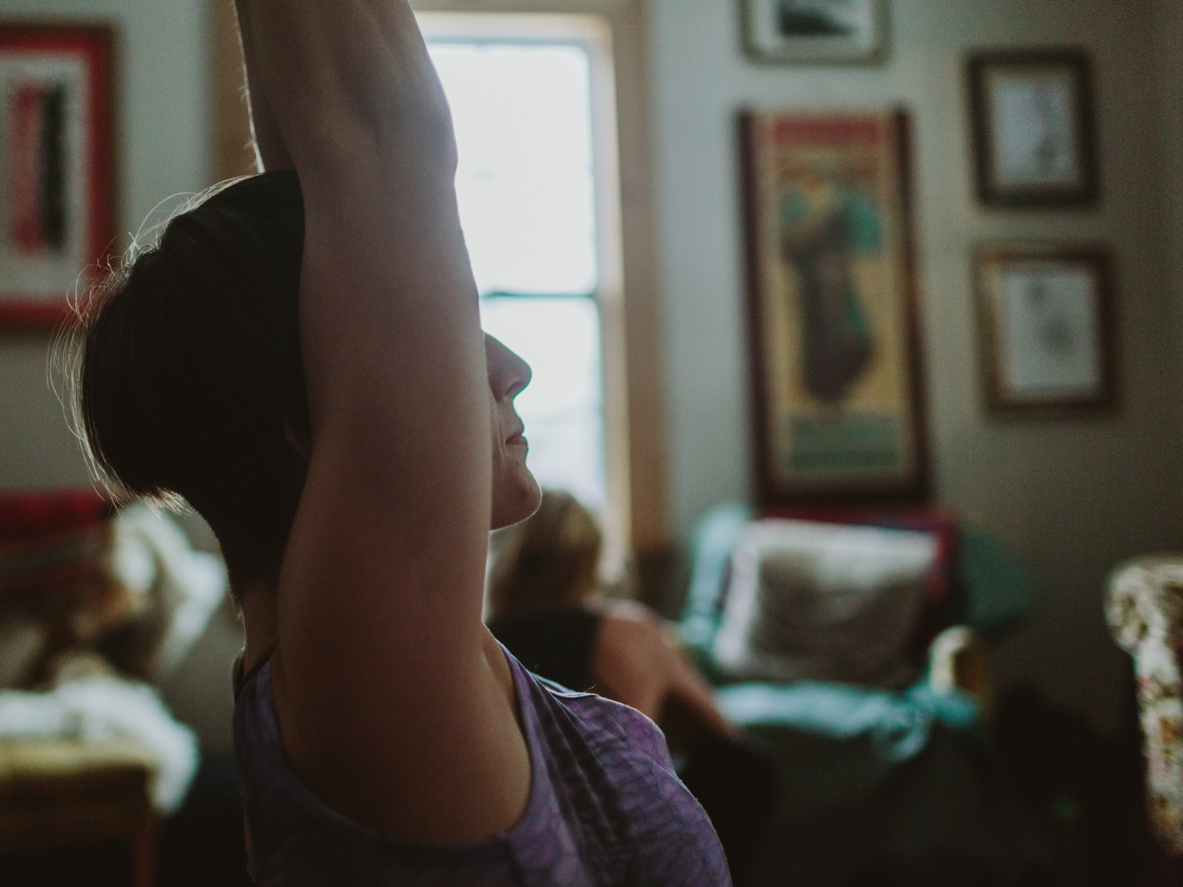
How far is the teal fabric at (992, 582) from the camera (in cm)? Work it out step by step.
Endpoints: (991, 533), (991, 638)
True size: about 27.2 cm
Apparent size = 638 - 533 = 105 px
Focal length: about 1060 px
Depth = focal length * true size / apparent size = 1060 * 27.2 / 105 = 274.6 cm
